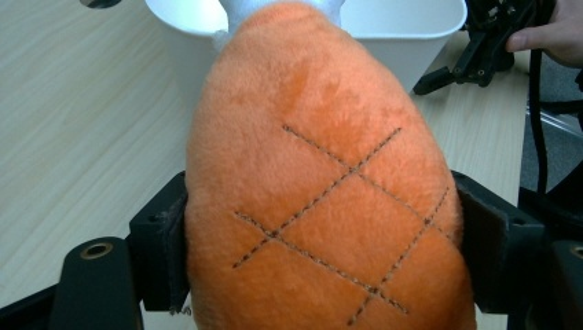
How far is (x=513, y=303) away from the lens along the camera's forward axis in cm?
6.9

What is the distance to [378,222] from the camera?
65 mm

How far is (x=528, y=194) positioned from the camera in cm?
44.0

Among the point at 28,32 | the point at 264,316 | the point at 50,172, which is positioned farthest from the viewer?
the point at 28,32

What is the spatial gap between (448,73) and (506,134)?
101 mm

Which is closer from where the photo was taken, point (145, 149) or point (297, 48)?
point (297, 48)

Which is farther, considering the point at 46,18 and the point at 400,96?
the point at 46,18

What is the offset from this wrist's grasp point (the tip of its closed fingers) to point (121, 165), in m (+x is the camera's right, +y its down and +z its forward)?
(-0.160, -0.007, 0.149)

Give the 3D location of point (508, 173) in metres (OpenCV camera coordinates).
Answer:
(0.225, 0.009, 0.308)

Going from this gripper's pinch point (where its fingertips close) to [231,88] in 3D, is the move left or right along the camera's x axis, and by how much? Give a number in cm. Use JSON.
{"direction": "left", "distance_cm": 2.4}

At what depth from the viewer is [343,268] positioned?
6.3cm

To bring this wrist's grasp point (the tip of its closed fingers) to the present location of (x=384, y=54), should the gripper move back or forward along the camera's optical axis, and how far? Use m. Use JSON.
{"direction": "forward", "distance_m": 0.048}

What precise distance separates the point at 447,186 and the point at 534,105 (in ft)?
1.409

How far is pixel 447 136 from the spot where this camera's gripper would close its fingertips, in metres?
0.263

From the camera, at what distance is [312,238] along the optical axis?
0.063m

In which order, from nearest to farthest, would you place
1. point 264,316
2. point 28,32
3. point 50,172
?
point 264,316 → point 50,172 → point 28,32

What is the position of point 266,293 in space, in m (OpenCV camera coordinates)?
(-0.005, 0.027, 0.062)

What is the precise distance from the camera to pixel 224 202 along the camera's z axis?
6.6 centimetres

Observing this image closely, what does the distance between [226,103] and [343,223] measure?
39 millimetres

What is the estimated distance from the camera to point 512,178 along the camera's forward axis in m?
0.306

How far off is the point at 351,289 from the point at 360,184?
0.022m

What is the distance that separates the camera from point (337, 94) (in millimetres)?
68

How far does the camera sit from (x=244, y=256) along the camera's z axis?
64 millimetres

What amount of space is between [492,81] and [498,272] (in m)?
0.382

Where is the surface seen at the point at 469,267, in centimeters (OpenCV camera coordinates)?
(4.6, 2.6, 7.6)

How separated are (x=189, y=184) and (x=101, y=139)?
0.815 feet

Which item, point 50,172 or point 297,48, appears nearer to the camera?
point 297,48
